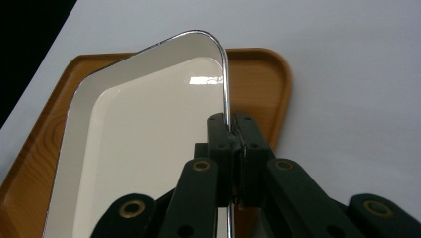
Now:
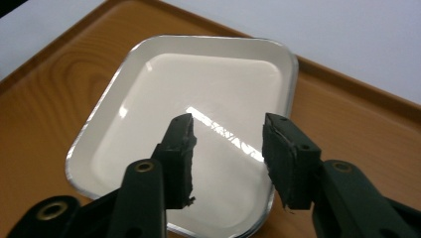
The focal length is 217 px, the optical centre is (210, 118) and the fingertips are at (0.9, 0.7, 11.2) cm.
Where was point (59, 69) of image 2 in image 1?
[48, 136]
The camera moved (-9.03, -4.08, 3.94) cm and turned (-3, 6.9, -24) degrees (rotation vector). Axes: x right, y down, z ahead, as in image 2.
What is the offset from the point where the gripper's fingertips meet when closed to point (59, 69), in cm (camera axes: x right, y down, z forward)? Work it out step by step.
Same point in image 1: (48, 136)
Lens distortion: small
Corrected for the turn = (48, 136) rotated by (3, -6.9, 24) degrees = (13, 45)
Shift in x = 13 - 59 = -46 px
Pixels from centre = 13 - 210 = -197 px
Depth = (focal length * move right - pixels from centre * move ahead) / shift = (217 * (-9.03) - (-197) * 3.94) / (-46) = (-1959.51 - (-776.18)) / (-46) = -1183.33 / (-46) = 25.7 cm
Right of the camera: about -18.1 cm
Down from the camera: about -5.9 cm
From the fingertips = (right, down, depth) - fingertips = (-18.1, -5.9, 25.7) - (0.9, 0.7, 11.2) = (-19.0, -6.6, 14.5) cm
Between the fingers? no
